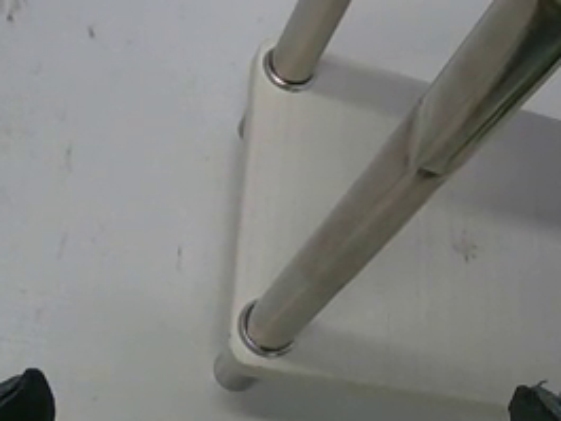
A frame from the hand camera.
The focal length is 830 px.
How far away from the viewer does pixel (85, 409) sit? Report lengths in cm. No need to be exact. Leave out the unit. 42
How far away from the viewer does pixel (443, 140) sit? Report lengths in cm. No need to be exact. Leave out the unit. 24
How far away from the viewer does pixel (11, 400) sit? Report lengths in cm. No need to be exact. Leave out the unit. 13
